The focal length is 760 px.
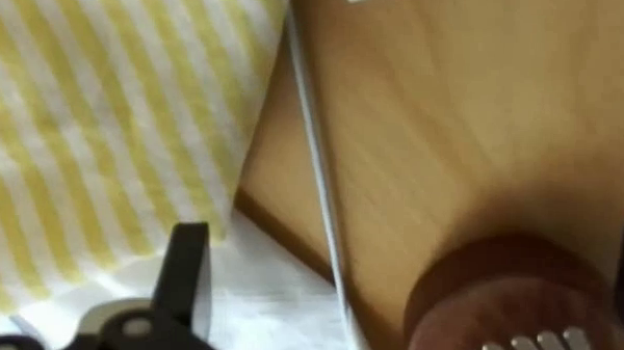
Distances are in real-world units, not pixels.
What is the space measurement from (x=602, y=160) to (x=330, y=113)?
64 mm

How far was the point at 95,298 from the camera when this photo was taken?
195 mm

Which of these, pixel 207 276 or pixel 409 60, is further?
pixel 409 60

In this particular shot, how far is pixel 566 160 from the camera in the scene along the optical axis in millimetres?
180

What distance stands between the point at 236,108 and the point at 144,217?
32 millimetres

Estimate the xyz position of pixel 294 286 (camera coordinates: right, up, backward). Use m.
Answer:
(-0.005, -0.028, -0.196)

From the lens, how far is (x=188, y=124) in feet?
0.546

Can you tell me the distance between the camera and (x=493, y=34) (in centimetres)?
16.9

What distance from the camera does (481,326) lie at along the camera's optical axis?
17.8 cm

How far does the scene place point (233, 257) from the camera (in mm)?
192

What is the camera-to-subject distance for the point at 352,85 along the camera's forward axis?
176 mm

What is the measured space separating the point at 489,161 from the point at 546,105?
18 mm

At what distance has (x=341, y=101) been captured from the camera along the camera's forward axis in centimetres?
17.8

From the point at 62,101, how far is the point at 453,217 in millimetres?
96

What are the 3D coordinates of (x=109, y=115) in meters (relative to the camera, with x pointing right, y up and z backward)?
(-0.045, 0.013, -0.167)

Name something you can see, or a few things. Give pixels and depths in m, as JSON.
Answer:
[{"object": "reddish-brown thumb piano", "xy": [510, 307], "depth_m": 0.177}, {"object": "yellow-and-white striped cloth", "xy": [21, 36], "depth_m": 0.161}]

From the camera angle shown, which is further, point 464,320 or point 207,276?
point 464,320

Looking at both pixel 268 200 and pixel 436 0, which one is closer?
pixel 436 0
